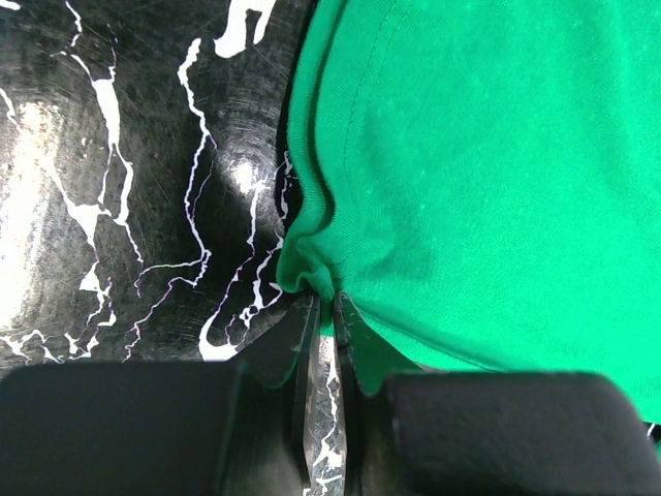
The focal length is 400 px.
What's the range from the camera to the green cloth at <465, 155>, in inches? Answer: Roughly 6.2 in
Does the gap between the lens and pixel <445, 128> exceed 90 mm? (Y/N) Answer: Y
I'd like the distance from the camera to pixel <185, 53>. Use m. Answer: Roughly 0.112 m
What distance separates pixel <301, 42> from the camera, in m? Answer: Roughly 0.123 m
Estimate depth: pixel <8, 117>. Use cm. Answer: Roughly 10.1 cm
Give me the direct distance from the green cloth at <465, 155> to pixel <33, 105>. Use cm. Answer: Roughly 14.1 cm
